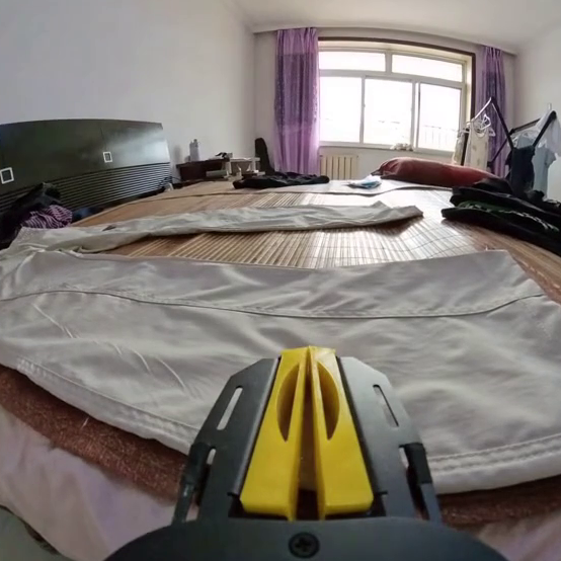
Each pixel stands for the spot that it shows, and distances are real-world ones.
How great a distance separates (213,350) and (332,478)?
7.59 inches

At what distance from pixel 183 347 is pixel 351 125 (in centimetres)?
457.0

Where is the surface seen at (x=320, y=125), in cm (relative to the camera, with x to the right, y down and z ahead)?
(55.4, -231.2, 398.6)

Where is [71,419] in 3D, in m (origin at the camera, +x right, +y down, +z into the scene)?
(-0.163, 0.099, 0.172)

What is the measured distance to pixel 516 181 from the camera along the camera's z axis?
1946mm

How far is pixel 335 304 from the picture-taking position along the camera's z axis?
302 mm

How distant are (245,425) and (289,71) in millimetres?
4901

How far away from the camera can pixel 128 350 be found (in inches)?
9.28

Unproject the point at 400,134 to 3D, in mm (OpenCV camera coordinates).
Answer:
(1731, -2225, 3842)

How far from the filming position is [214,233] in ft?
2.100

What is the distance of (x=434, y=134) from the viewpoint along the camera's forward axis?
3.724 m

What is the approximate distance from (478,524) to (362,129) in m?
4.682

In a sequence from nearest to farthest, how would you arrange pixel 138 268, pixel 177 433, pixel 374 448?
pixel 374 448
pixel 177 433
pixel 138 268

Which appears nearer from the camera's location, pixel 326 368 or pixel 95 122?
pixel 326 368

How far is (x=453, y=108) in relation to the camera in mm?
3571

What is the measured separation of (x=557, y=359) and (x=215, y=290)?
352mm

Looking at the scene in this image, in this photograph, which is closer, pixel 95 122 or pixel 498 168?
pixel 95 122

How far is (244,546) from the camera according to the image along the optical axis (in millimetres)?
39

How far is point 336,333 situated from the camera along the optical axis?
255 mm

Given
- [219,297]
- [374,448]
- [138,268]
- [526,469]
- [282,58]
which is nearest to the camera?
[374,448]

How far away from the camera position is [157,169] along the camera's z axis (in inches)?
93.08

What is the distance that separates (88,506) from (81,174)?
7.069 feet

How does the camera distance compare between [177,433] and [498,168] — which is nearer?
[177,433]
